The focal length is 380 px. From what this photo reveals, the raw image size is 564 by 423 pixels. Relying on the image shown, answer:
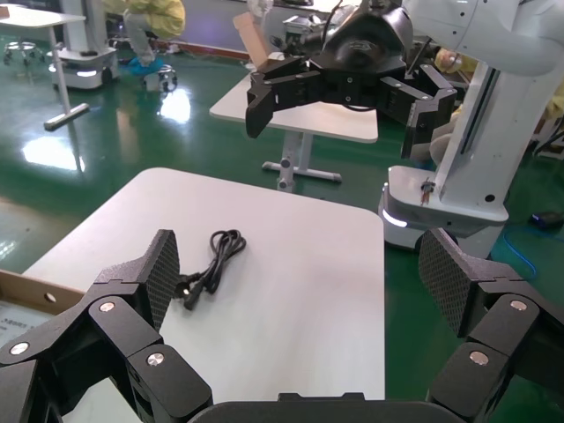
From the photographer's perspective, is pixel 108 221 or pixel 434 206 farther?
pixel 434 206

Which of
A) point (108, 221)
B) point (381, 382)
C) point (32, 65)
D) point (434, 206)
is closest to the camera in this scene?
point (381, 382)

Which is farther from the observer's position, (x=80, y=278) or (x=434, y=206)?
(x=434, y=206)

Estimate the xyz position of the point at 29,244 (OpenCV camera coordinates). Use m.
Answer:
(-1.234, 0.162, 1.826)

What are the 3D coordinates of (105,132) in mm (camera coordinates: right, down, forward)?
(-1370, -612, 2934)

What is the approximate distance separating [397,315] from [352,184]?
44.40 inches

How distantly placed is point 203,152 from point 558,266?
2.382 metres

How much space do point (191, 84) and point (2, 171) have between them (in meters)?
2.248

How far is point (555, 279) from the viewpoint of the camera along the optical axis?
2.153 meters

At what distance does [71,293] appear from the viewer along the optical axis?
0.527 metres

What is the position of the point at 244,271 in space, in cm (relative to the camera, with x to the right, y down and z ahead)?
(-6.9, 11.0, 69.9)

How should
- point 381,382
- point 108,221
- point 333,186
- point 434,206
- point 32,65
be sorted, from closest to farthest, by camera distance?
1. point 381,382
2. point 108,221
3. point 434,206
4. point 333,186
5. point 32,65

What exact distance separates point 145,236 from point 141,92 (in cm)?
342.2

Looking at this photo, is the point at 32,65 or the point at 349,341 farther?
the point at 32,65

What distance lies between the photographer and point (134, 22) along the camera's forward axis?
3.366m

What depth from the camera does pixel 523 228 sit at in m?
2.566

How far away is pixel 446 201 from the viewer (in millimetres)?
1897

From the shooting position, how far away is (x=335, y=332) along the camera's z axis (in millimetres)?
611

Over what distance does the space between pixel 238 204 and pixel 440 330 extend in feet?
4.193

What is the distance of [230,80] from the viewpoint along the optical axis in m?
4.323

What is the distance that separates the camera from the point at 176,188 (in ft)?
2.934

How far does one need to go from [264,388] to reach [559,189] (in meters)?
3.408

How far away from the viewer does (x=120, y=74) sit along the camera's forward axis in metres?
4.113
